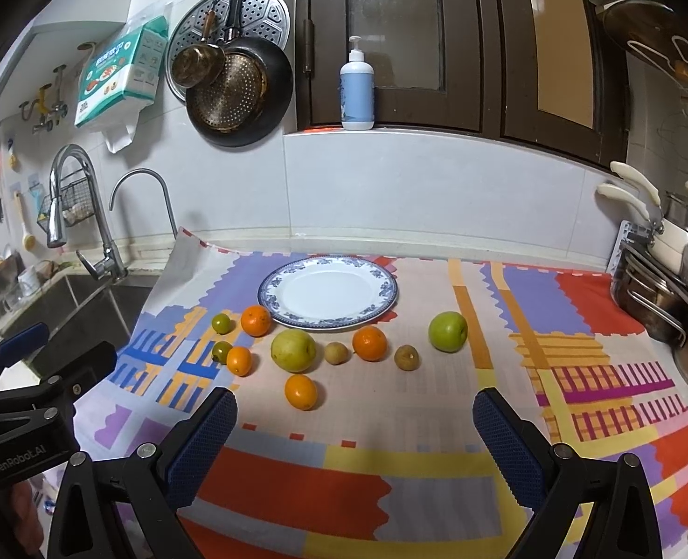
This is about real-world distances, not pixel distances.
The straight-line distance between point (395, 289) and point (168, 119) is 60.3 cm.
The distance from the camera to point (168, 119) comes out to 47.6 cm.
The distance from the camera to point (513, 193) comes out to 45.4 cm.
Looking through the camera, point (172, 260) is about 49.6 cm away.
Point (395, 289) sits 44.0 cm from the camera.
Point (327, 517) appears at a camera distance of 16.9 cm.
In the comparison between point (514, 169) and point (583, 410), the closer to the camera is point (583, 410).
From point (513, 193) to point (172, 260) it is 66.3 cm.
